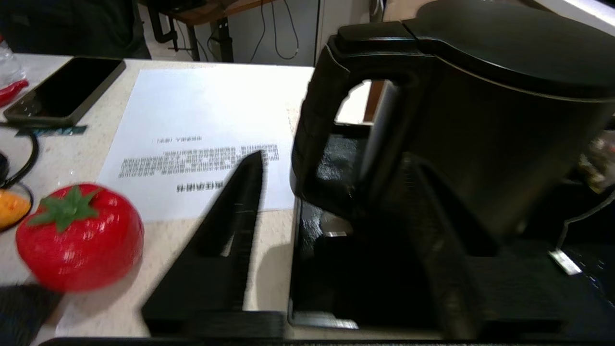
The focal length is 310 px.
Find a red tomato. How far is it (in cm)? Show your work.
Pixel: (79, 235)
Opposite edges: (50, 193), (113, 283)
Size in the image = √((113 − 50)² + (283 − 193)²) = 110 px
Real size ≈ 7.8 cm
Depth = focal length × real size ÷ size in the image = 310 × 7.8 ÷ 110 = 22.0 cm
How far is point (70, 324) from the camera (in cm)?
22.2
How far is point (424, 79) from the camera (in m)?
0.165
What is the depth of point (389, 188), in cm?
22.2
